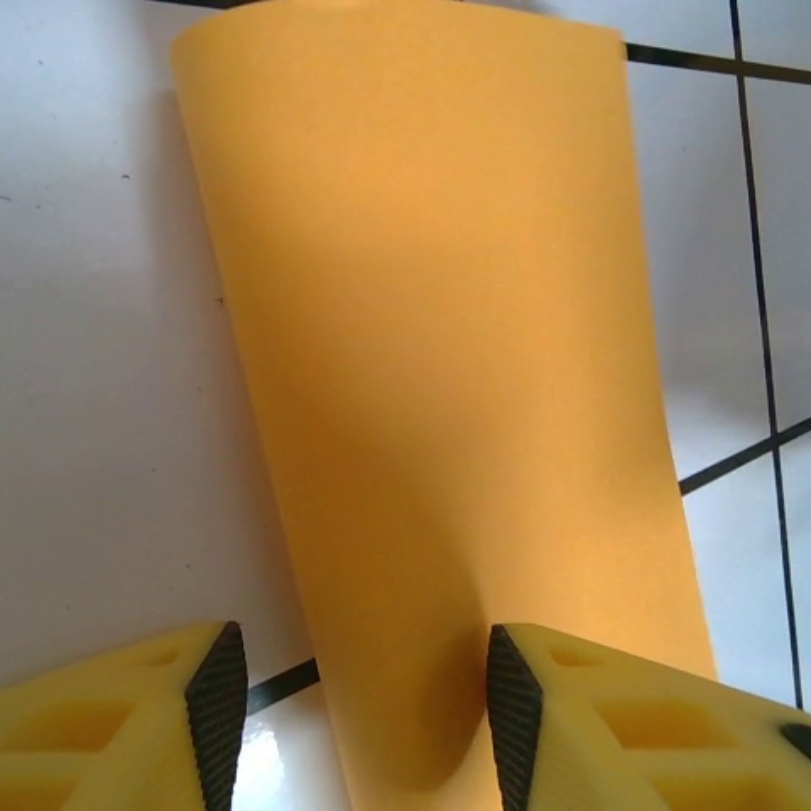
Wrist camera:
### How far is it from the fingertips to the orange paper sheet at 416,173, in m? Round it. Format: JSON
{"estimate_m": 0.07}

